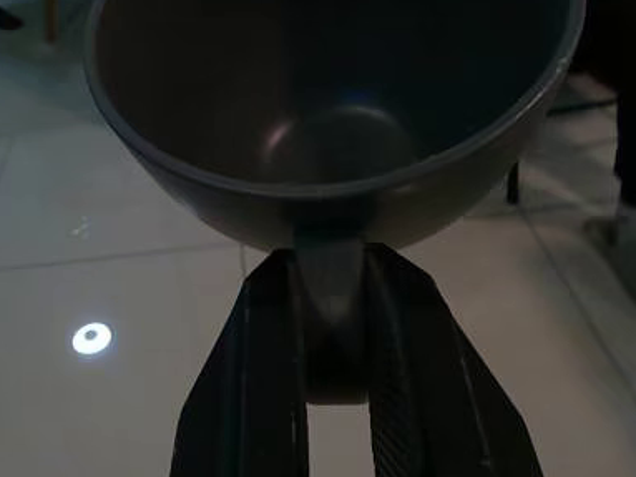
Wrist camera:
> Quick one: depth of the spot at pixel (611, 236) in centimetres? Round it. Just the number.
119
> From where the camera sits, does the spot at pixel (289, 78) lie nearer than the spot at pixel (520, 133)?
No
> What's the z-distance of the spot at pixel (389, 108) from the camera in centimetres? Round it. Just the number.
16
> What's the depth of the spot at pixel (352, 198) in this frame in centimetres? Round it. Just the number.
9
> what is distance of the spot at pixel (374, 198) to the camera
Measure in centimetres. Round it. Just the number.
9
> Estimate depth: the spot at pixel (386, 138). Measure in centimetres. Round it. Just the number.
16
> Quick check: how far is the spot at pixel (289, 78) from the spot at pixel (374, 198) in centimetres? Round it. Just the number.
8
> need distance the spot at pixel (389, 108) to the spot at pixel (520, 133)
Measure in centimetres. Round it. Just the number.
7
